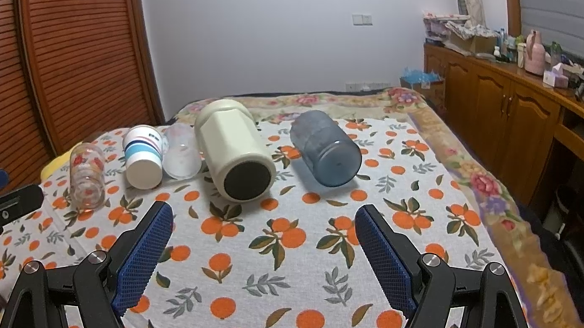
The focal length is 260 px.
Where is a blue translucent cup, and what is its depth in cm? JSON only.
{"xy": [325, 150], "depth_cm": 27.9}
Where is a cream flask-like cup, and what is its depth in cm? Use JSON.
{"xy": [235, 154], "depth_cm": 26.1}
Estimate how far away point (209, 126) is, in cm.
32.4
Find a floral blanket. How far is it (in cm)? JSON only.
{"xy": [481, 175], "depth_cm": 58.9}
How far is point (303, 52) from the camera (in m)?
2.091
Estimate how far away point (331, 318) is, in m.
0.152
